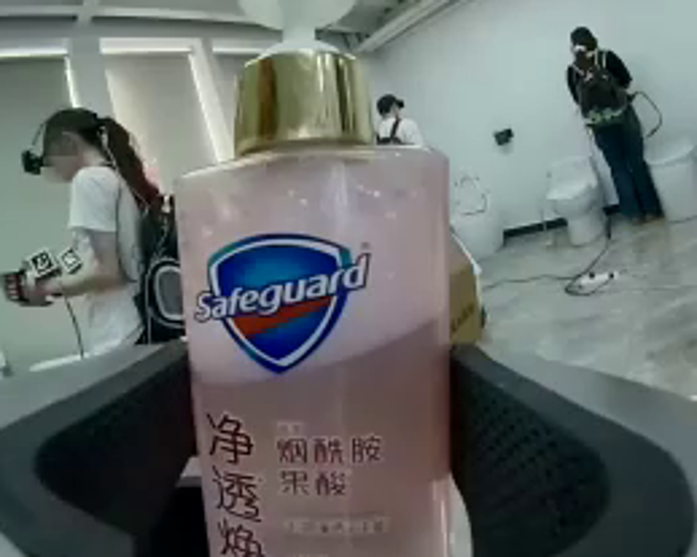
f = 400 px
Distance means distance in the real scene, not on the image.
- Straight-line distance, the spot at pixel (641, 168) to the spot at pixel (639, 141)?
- 0.7 feet
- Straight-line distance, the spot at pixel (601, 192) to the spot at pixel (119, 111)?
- 12.7 feet
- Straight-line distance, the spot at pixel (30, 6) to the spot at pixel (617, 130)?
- 13.3 feet
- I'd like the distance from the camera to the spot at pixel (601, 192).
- 10.3 feet
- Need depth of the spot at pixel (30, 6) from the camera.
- 5.4 feet
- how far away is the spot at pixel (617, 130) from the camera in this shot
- 8.4 feet
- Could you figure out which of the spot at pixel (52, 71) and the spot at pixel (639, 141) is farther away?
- the spot at pixel (639, 141)
